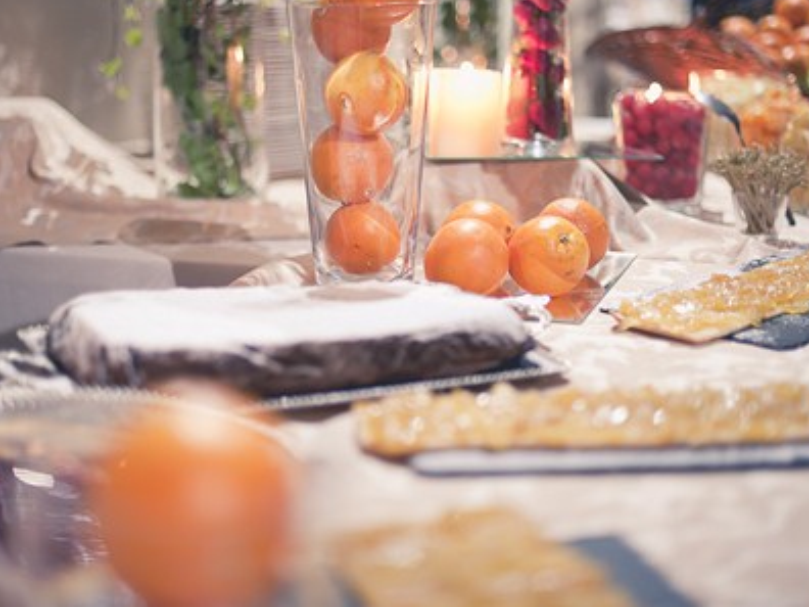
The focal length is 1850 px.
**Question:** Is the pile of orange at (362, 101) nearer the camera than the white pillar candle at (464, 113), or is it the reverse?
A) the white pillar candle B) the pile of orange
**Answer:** B

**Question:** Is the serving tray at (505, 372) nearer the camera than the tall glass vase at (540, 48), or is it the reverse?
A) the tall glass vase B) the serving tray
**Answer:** B

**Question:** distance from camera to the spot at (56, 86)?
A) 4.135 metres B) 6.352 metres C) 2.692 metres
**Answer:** C

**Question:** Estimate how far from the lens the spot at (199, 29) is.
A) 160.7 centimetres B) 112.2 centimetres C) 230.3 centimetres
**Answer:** C

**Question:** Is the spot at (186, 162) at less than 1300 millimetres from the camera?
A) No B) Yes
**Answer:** A

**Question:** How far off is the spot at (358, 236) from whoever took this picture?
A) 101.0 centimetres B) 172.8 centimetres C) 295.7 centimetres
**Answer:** B

